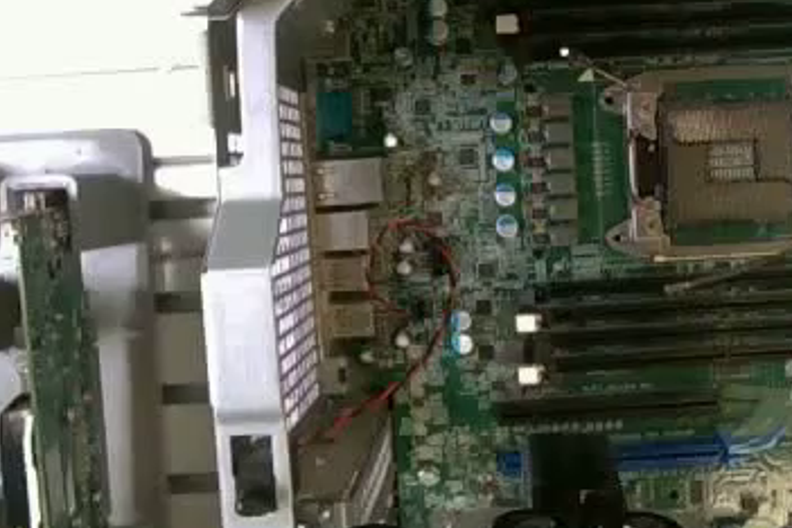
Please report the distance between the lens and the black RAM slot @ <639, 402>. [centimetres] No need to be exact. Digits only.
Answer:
36
